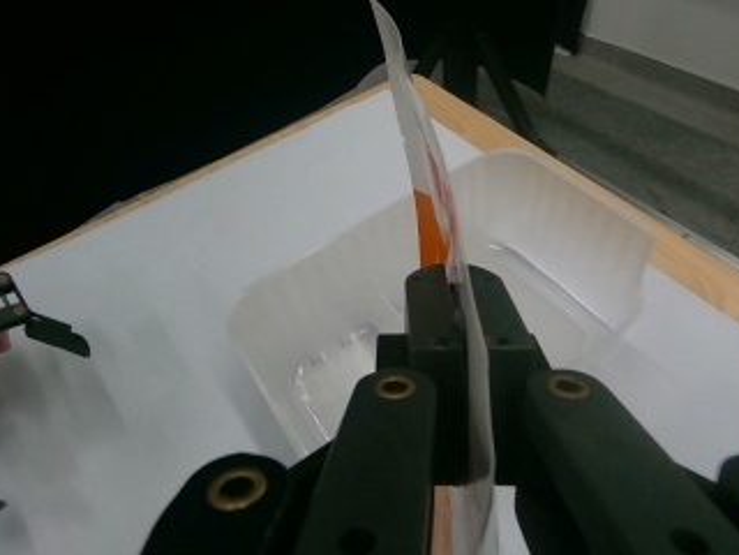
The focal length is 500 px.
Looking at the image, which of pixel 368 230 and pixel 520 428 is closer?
pixel 520 428

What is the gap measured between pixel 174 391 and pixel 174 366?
0.070ft

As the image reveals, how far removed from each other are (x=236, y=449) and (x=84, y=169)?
0.57 metres

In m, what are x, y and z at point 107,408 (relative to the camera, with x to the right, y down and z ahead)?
(-0.187, 0.093, 0.372)

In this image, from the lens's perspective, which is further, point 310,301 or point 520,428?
point 310,301

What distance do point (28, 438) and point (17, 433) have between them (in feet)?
0.04

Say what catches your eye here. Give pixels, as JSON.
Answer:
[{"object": "packet", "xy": [433, 218]}]

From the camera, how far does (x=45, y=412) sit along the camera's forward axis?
37.8cm

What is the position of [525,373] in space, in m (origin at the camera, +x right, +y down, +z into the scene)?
(0.024, 0.015, 0.076)

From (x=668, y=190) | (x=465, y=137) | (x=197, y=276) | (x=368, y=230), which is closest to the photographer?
(x=368, y=230)

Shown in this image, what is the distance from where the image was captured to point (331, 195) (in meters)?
0.48

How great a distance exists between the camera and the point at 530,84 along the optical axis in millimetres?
1493

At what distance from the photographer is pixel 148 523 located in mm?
318

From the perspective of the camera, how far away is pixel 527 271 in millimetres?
385

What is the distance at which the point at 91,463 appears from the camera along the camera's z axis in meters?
0.35

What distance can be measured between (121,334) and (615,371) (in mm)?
374

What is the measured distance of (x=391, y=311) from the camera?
38.2 centimetres

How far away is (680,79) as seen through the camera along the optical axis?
4.962 ft
